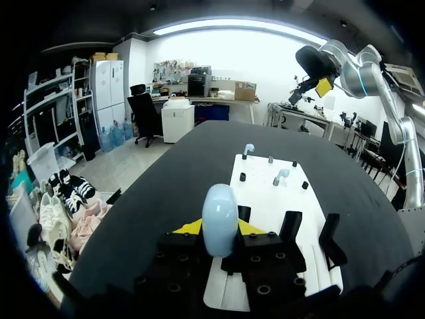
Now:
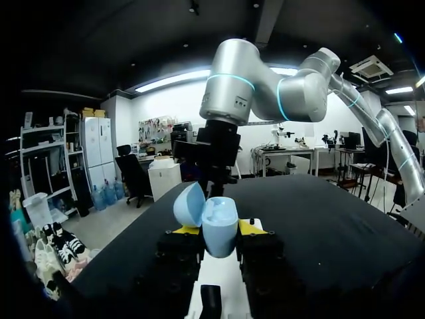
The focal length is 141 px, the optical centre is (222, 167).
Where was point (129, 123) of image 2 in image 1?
[143, 64]
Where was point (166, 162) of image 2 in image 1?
[181, 102]
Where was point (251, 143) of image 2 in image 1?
[269, 97]
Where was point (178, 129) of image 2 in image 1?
[197, 72]
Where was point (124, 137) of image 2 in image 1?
[137, 78]
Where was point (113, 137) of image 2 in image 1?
[126, 79]
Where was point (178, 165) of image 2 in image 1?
[193, 106]
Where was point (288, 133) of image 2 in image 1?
[309, 98]
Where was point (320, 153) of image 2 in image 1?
[335, 127]
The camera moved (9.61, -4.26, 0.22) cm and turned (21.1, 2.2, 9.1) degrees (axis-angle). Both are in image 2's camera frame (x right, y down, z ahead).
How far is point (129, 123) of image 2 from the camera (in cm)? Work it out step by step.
Match in image 1: (143, 64)
Lens distortion: too large to triangulate
Depth by eye ≈ 306.9 cm
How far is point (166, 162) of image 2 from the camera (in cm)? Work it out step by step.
Match in image 1: (181, 102)
Lens distortion: too large to triangulate
Depth by eye ≈ 209.9 cm
